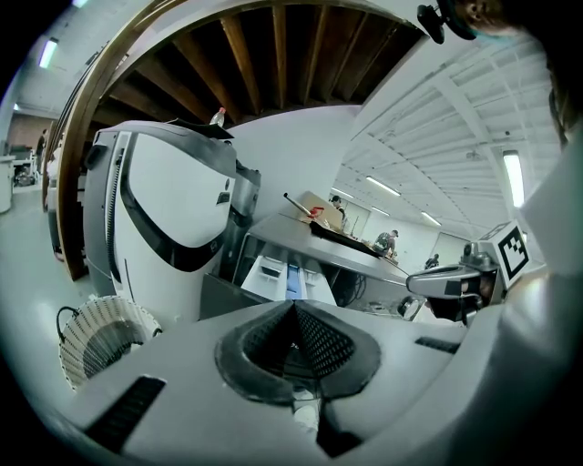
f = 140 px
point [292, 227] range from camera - 500 millimeters.
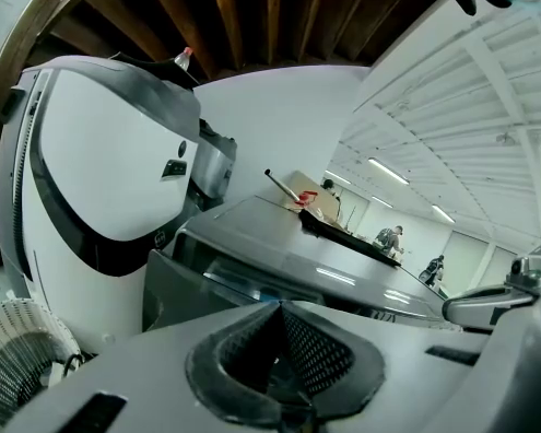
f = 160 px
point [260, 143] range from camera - 1439 millimeters.
